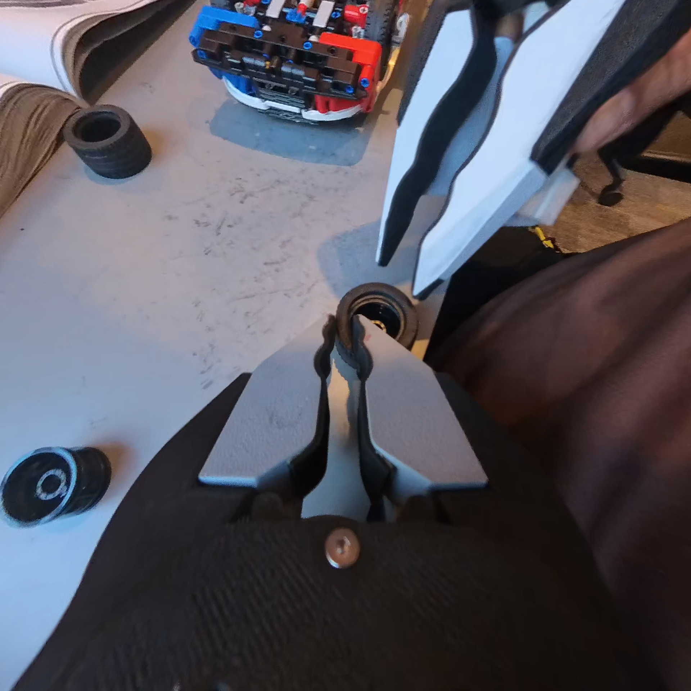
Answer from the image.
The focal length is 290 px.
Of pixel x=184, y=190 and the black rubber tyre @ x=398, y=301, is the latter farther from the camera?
no
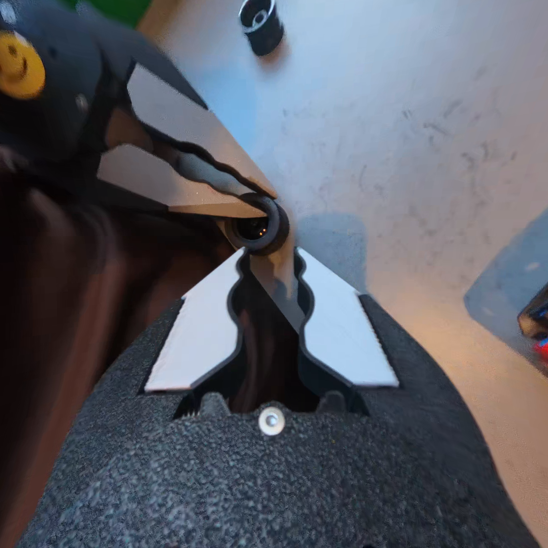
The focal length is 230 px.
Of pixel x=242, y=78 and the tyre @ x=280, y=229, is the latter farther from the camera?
no
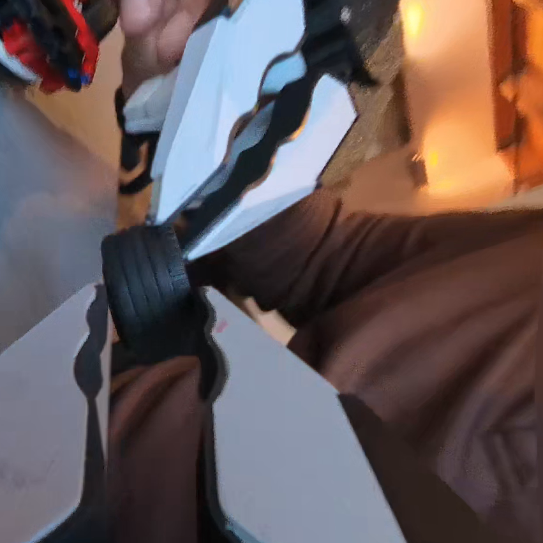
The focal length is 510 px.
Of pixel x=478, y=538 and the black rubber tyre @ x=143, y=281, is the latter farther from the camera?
yes
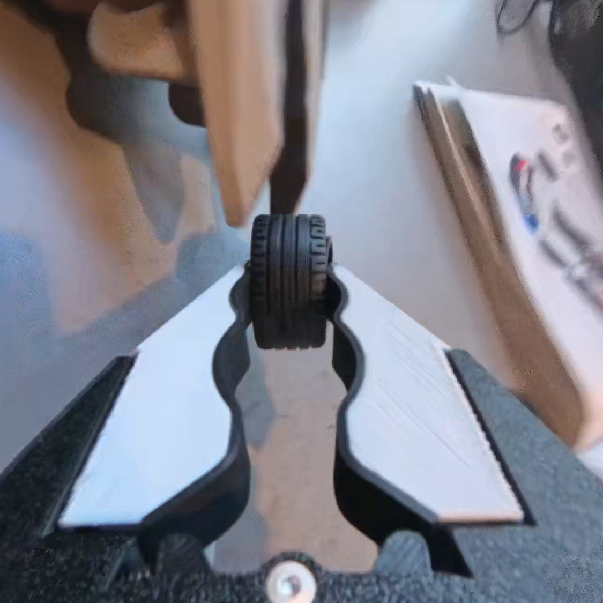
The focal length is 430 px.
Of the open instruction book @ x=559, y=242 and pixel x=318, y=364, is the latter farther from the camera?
no
